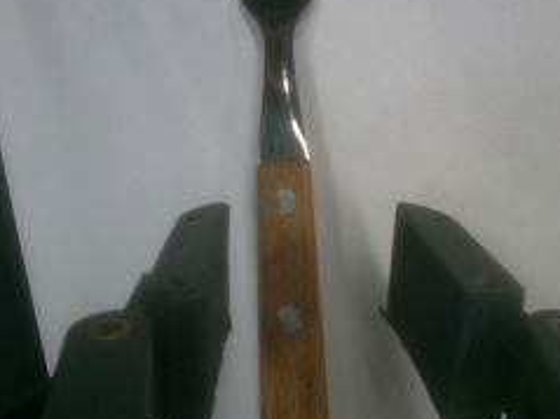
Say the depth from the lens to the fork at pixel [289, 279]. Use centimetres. Roughly 12 cm
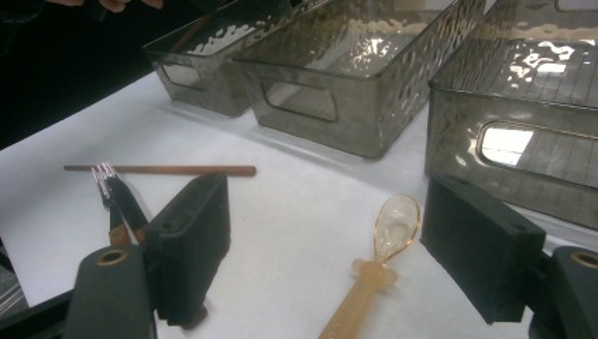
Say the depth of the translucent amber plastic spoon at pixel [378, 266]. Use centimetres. Roughly 18 cm
